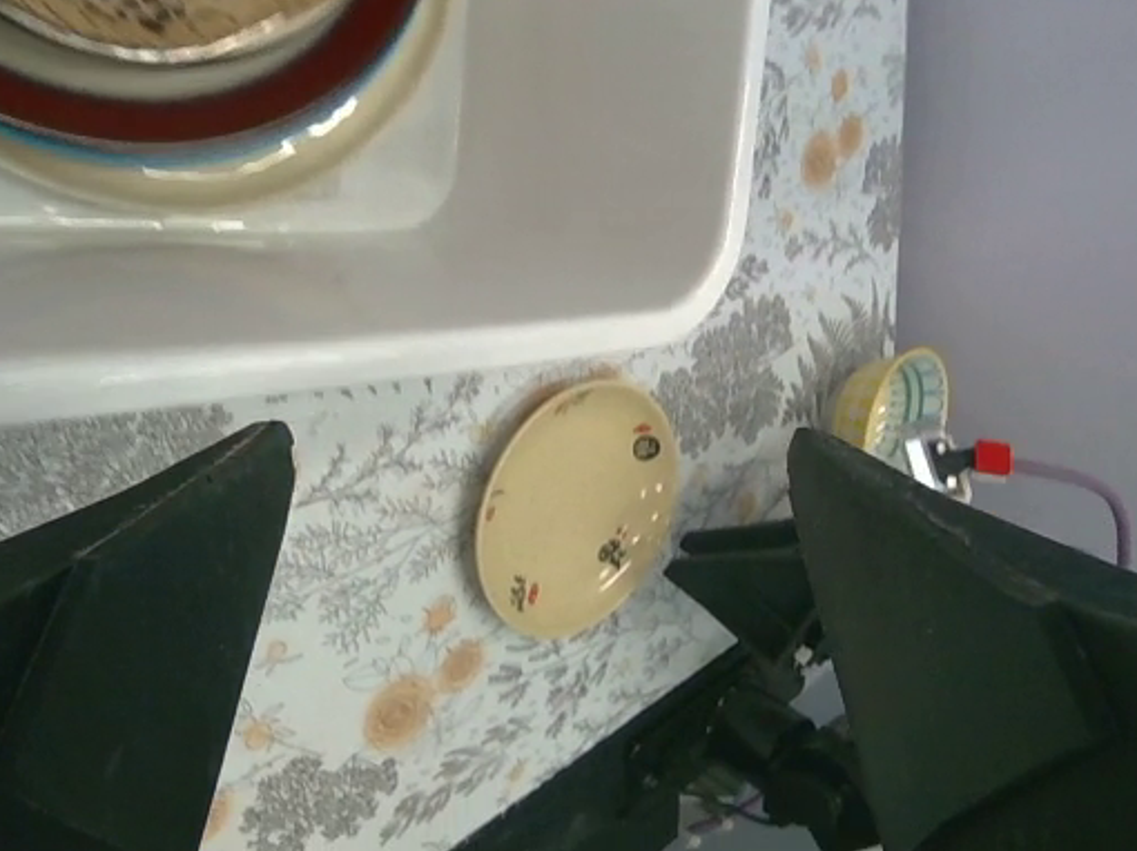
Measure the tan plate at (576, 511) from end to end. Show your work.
Real size: about 15.1 cm
Endpoints: (508, 625), (646, 396)
Size in pixels = sqrt((646 - 508)^2 + (625 - 396)^2) = 267 px
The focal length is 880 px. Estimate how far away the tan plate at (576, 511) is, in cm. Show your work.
Distance = focal length * real size / size in pixels = 880 * 15.1 / 267 = 49.8 cm
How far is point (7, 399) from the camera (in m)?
0.165
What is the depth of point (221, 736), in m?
0.120
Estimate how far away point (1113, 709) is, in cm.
6.4
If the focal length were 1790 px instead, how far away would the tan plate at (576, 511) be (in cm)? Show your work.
Distance = focal length * real size / size in pixels = 1790 * 15.1 / 267 = 101.2 cm
